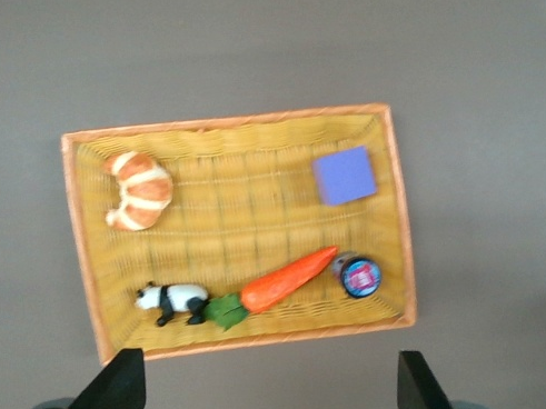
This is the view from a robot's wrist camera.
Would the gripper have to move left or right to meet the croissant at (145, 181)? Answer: left
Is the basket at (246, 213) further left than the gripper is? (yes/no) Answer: yes
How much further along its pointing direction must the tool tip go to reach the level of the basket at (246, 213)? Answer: approximately 41.9 centimetres
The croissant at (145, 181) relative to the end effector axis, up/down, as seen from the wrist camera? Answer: up 6.9 centimetres
